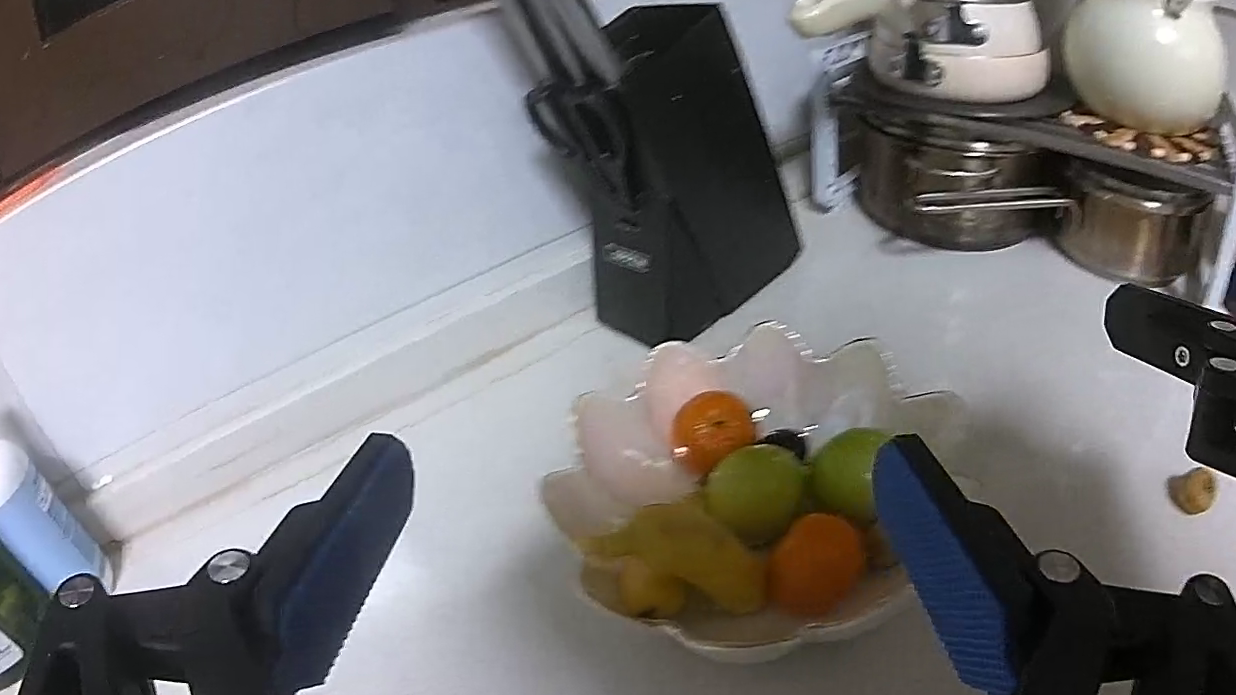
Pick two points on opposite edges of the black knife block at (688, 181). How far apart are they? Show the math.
Physical span ≈ 23.0 cm
Endpoints: (672, 5), (703, 329)
Span in the image = √((703 − 672)² + (329 − 5)²) = 325 px
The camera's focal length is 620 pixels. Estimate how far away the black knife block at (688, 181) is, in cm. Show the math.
Depth = focal length × physical span ÷ span in the image = 620 × 23.0 ÷ 325 = 43.9 cm
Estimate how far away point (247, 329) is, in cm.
35.4
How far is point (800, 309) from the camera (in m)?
0.467
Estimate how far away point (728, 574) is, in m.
0.223
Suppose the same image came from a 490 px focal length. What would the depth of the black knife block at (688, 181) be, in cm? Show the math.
Depth = focal length × physical span ÷ span in the image = 490 × 23.0 ÷ 325 = 34.7 cm
